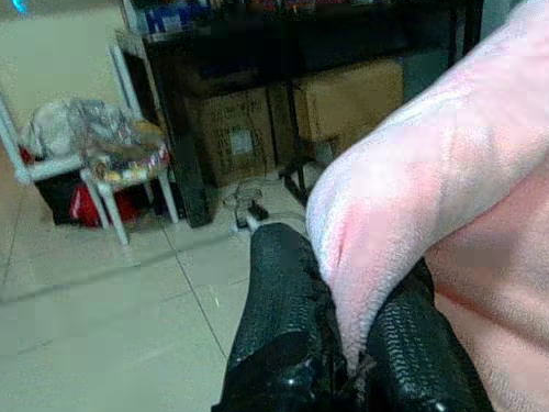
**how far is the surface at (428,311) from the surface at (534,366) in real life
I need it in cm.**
Looks like 5.0 centimeters.

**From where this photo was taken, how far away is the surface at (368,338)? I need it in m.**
Close to 0.062 meters.

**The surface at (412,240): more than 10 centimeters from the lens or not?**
no

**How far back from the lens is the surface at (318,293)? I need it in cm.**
Maybe 6.5 centimeters.

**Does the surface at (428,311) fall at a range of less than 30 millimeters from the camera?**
no

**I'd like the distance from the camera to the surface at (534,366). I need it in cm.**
The depth is 9.3 centimeters.

